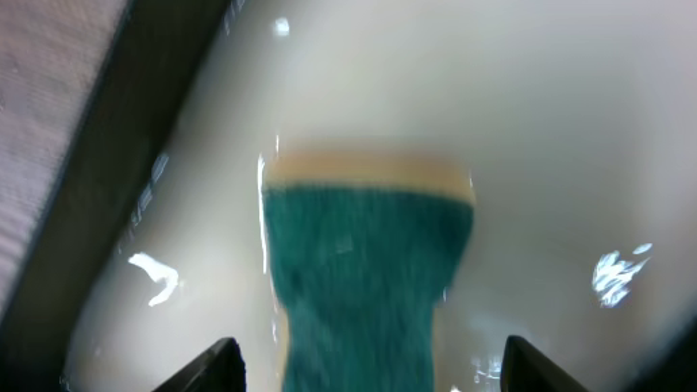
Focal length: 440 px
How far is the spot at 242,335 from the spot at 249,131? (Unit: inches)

The distance is about 3 inches.

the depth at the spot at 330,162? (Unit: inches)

I'd say 5 inches.

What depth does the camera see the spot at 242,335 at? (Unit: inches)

About 6 inches from the camera.

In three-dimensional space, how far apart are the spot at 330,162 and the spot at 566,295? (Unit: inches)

3 inches or so.

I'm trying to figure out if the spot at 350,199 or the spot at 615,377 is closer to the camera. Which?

The spot at 350,199, it seems.

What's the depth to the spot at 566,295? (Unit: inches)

That's 5 inches.

